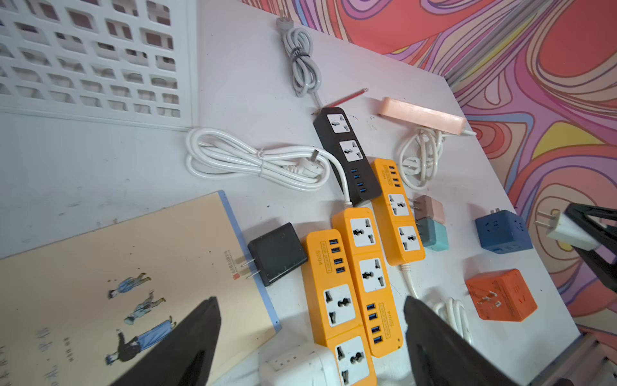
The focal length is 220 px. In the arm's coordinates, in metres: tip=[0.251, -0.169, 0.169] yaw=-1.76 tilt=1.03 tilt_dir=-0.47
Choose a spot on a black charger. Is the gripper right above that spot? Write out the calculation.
Black charger: pixel (277, 254)
Spot straight below the gripper: (246, 315)
Offset right in the image ~ 0.022 m
Offset up in the image ~ 0.055 m
Image right, in the arm's axes = (cos(yaw), sin(yaw)) = (cos(-1.76), sin(-1.76)) = (-0.188, -0.982)
Image up, in the arm's axes = (-sin(yaw), cos(yaw)) = (0.982, -0.188)
Move = offset right * image right + offset up * image up = 0.022 * (-0.188, -0.982) + 0.055 * (0.982, -0.188) = (0.050, -0.032) m
New position = tip + move = (0.251, -0.169) + (0.050, -0.032) = (0.301, -0.201) m
Length of the move = sqrt(0.050**2 + (-0.032)**2) = 0.059 m
Lined up (within 0.02 m)? 0.059 >= 0.02, so no
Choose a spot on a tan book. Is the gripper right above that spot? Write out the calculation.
Tan book: pixel (133, 267)
Spot straight below the gripper: (246, 315)
Offset right in the image ~ -0.107 m
Offset up in the image ~ 0.037 m
Image right, in the arm's axes = (cos(yaw), sin(yaw)) = (cos(-1.76), sin(-1.76)) = (-0.188, -0.982)
Image up, in the arm's axes = (-sin(yaw), cos(yaw)) = (0.982, -0.188)
Move = offset right * image right + offset up * image up = -0.107 * (-0.188, -0.982) + 0.037 * (0.982, -0.188) = (0.056, 0.098) m
New position = tip + move = (0.251, -0.169) + (0.056, 0.098) = (0.307, -0.071) m
Length of the move = sqrt(0.056**2 + 0.098**2) = 0.113 m
Lined up (within 0.02 m)? 0.113 >= 0.02, so no
